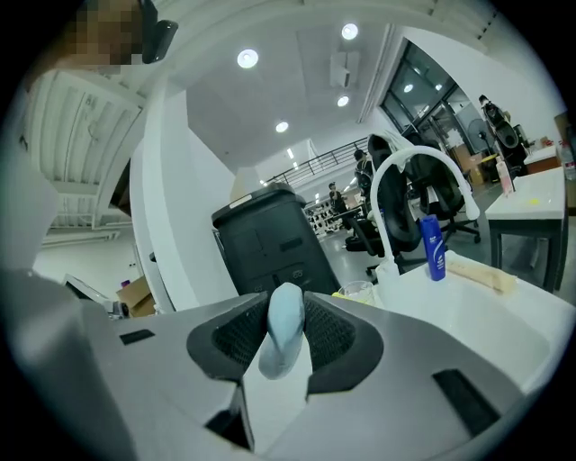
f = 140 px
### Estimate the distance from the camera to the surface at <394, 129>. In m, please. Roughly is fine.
Looks like 3.84 metres.

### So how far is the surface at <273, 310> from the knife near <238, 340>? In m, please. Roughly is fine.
I can't find the knife in this picture.

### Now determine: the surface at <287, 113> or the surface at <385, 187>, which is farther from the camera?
That's the surface at <287, 113>.

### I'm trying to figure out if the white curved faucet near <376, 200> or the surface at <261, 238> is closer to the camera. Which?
The nearer one is the white curved faucet near <376, 200>.

